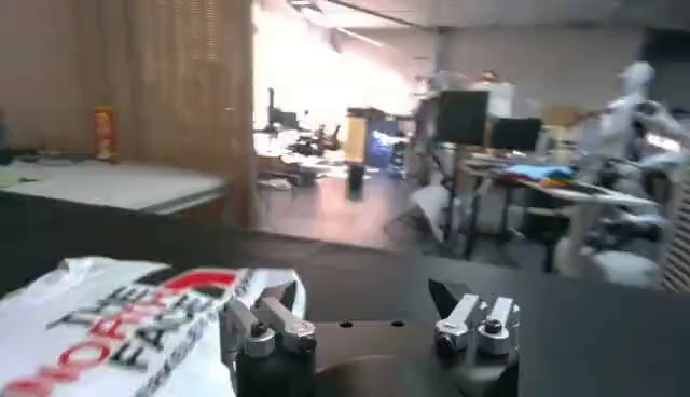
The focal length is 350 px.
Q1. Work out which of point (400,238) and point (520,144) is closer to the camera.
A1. Point (400,238)

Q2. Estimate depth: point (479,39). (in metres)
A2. Around 6.19 m

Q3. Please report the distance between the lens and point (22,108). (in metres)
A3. Around 1.41 m

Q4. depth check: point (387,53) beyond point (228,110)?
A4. Yes

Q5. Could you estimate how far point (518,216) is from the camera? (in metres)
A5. Around 4.20 m

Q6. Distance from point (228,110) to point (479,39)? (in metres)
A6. Around 6.14 m

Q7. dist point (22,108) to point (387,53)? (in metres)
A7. Around 5.60 m

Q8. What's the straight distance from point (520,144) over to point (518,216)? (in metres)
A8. Around 0.86 m

